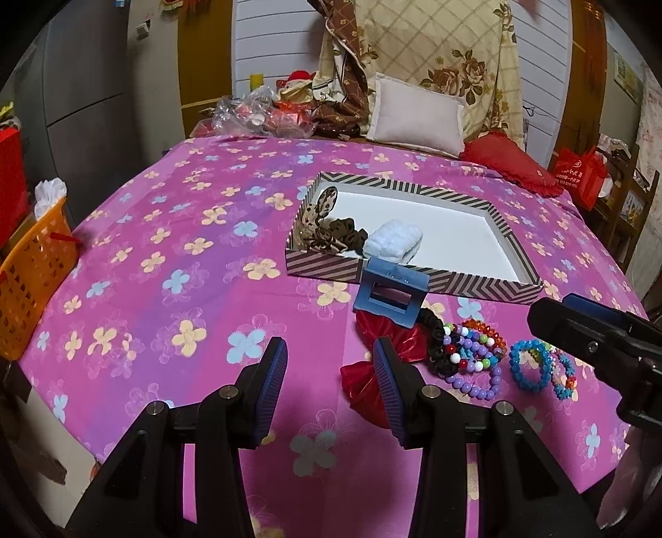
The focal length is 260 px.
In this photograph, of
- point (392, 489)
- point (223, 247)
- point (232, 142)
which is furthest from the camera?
point (232, 142)

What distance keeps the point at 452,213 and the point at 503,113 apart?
2.937 feet

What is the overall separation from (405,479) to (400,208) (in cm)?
38.8

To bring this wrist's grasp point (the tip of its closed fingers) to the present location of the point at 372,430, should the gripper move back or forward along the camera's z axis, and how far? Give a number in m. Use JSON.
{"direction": "forward", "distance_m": 0.043}

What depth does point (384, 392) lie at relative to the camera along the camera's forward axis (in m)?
0.093

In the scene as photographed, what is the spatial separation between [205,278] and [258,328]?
0.104 m

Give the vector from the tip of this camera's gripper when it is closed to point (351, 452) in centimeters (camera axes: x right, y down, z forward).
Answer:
(1.5, 9.8, 2.9)

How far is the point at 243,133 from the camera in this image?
756 millimetres

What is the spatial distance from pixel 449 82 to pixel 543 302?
1.218 metres

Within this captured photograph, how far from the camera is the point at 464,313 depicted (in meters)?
0.261

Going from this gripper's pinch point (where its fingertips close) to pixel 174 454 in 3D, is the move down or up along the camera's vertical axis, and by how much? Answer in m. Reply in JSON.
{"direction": "down", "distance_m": 0.020}

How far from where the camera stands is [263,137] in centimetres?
74.8

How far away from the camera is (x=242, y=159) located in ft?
1.907

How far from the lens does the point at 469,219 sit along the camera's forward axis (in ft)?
1.350

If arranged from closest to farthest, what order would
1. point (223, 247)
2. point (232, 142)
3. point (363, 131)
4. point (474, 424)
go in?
point (474, 424) < point (223, 247) < point (232, 142) < point (363, 131)

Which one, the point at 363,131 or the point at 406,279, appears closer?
the point at 406,279

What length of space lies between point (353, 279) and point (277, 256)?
101 millimetres

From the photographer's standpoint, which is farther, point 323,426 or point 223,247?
point 223,247

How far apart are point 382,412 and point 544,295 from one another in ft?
1.040

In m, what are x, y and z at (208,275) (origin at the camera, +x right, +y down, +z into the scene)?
(-0.150, -0.004, 0.285)

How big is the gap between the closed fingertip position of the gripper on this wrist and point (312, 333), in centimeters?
11.0

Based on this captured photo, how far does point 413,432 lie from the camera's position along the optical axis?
6.5 centimetres

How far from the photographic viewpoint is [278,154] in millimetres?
612

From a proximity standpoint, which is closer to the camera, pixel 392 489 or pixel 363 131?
pixel 392 489

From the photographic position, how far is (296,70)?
0.886 metres

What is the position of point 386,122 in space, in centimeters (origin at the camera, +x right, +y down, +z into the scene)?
(21.7, -61.4, 85.6)

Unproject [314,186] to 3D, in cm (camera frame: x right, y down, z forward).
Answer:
(-2.7, -14.7, 38.9)
